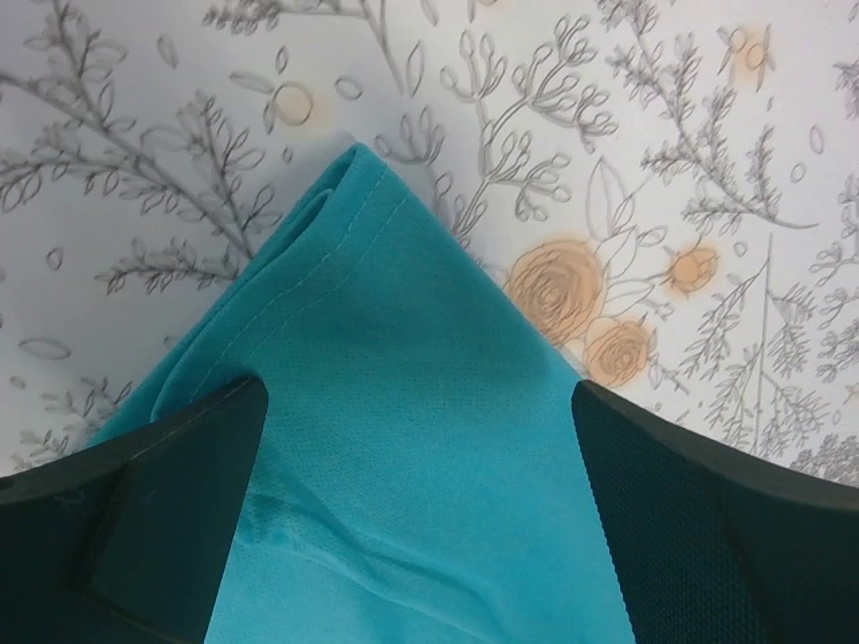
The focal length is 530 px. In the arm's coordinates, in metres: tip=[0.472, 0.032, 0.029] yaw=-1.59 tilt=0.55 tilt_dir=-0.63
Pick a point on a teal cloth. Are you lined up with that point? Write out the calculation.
Teal cloth: pixel (419, 510)
Spot straight below the gripper: (401, 371)
Gap right in the picture ≈ 0.005 m
Gap up in the picture ≈ -0.057 m
Picture right, in the arm's axes = (cos(yaw), sin(yaw)) = (cos(-1.59), sin(-1.59)) = (-0.019, -1.000)
Picture up, in the arm's axes = (-sin(yaw), cos(yaw)) = (1.000, -0.019)
Move = gap right × picture right + gap up × picture up = 0.005 × (-0.019, -1.000) + (-0.057) × (1.000, -0.019) = (-0.057, -0.004) m
Goal = tip + move = (0.472, 0.032) + (-0.057, -0.004) = (0.415, 0.028) m
Length of the move = √((-0.057)² + (-0.004)²) = 0.057 m
Lined up (within 0.02 m)? 0.057 ≥ 0.02, so no
